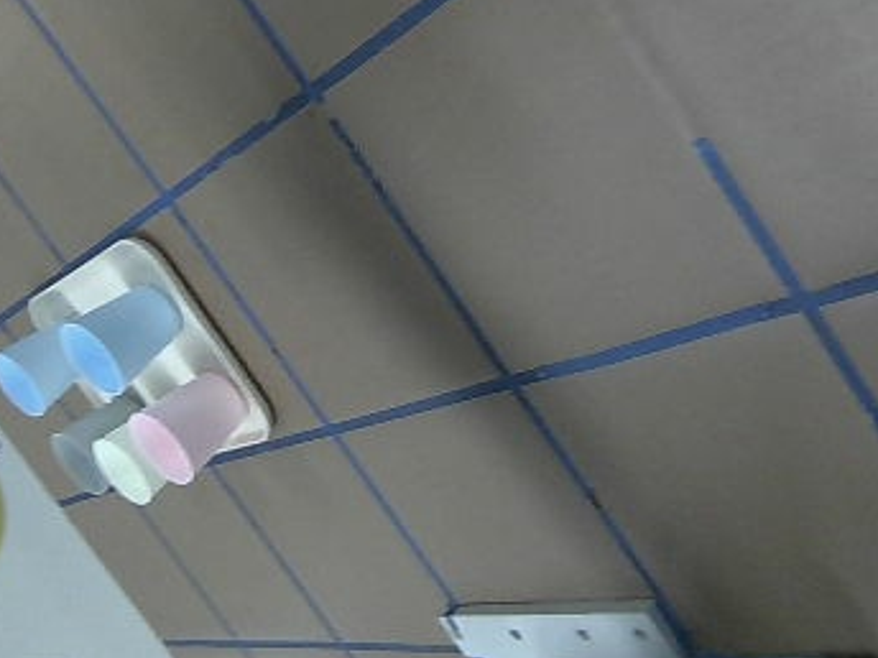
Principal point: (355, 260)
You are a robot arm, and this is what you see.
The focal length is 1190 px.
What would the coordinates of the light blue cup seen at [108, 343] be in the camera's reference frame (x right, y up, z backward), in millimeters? (-210, -71, -1013)
